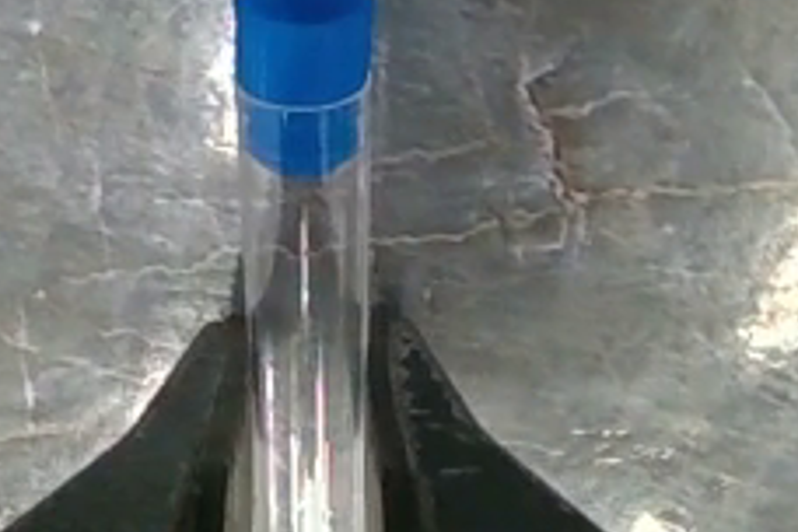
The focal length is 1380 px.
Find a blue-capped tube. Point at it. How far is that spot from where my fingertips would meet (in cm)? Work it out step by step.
Where the fingertips would meet: pixel (312, 352), depth: about 14.9 cm
Blue-capped tube: pixel (302, 19), depth: about 12.0 cm
Forward = object depth - fingertip depth = 12.0 - 14.9 = -2.9 cm
Right of the fingertips: about -0.1 cm
Down from the fingertips: about -3.3 cm
Total distance = sqrt(forward^2 + right^2 + down^2) = sqrt((-2.9)^2 + (-0.1)^2 + (-3.3)^2) = 4.4 cm
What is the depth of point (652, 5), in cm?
12.6
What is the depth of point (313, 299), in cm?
13.8
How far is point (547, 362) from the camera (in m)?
0.149
